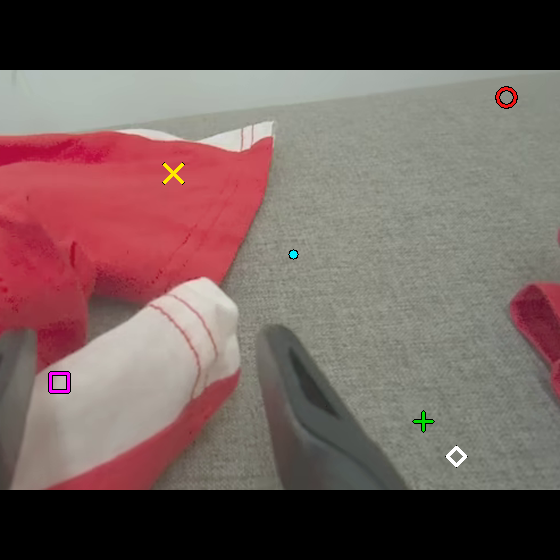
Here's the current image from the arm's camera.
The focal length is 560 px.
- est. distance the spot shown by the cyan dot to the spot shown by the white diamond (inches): 4
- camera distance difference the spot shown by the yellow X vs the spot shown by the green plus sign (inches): 4
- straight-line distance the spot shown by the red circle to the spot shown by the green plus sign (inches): 9
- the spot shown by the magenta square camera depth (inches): 5
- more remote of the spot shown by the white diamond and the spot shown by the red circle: spot shown by the red circle
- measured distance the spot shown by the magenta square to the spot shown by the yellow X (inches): 6
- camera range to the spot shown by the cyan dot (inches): 8
